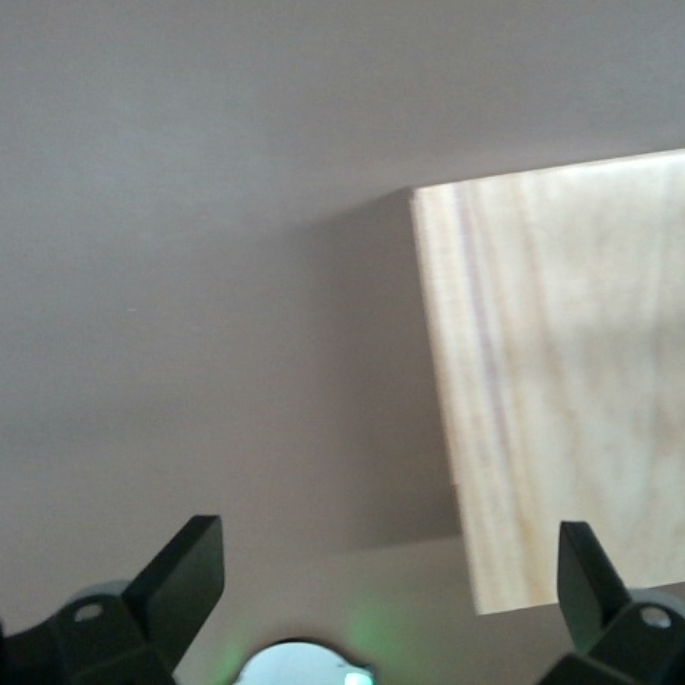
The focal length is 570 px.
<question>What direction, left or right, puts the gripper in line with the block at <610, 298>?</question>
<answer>Right.</answer>
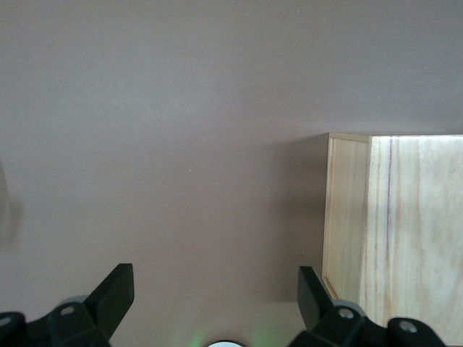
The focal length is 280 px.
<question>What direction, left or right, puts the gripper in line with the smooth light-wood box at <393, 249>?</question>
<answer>Right.</answer>
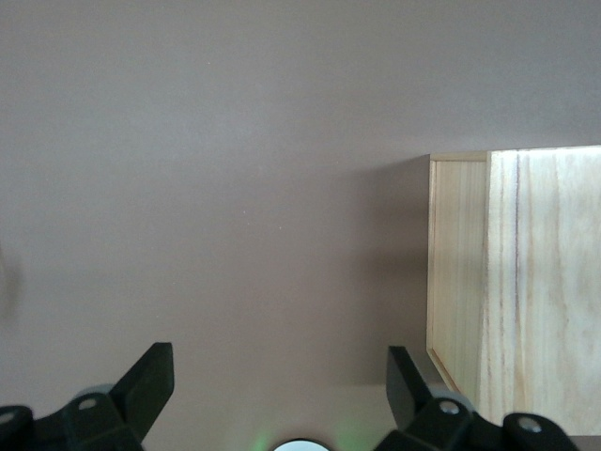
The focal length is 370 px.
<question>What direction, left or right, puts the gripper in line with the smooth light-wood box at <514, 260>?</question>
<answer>Right.</answer>
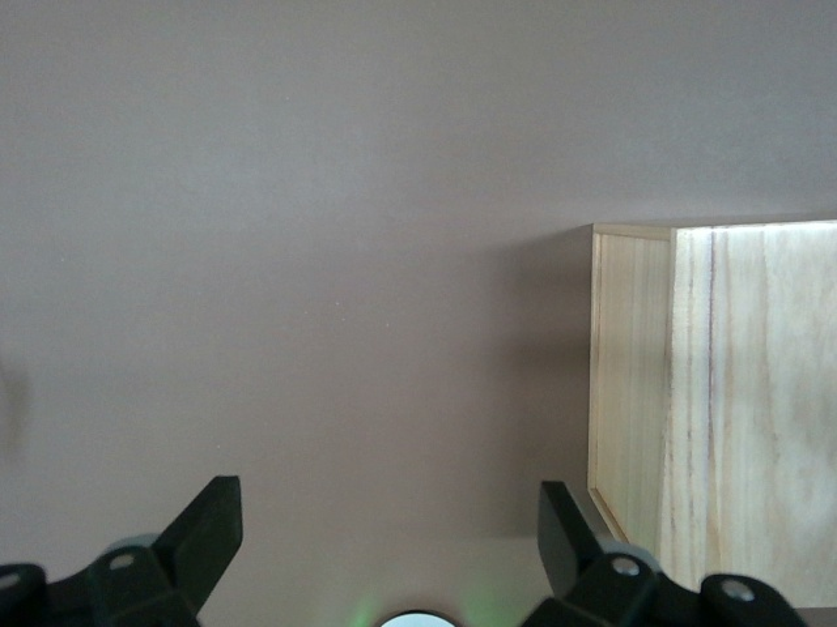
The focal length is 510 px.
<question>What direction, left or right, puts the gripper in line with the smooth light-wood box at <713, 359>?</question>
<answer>Right.</answer>
